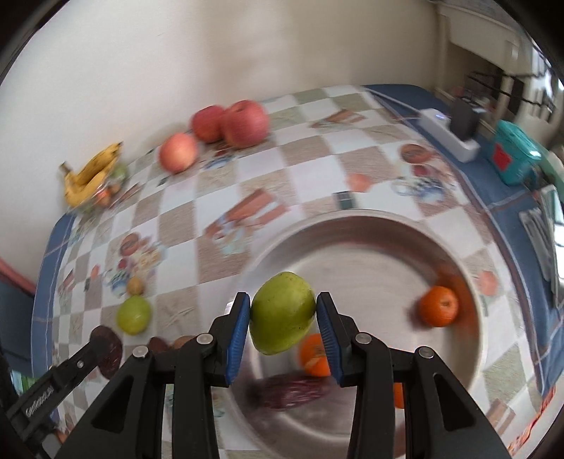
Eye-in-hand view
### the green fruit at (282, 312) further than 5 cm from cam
yes

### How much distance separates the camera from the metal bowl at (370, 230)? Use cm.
19 cm

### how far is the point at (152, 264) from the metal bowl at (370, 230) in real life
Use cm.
26 cm

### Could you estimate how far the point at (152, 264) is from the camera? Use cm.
25 cm

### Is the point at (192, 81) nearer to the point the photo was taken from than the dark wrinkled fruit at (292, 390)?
no

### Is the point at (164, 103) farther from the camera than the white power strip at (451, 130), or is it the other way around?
the point at (164, 103)

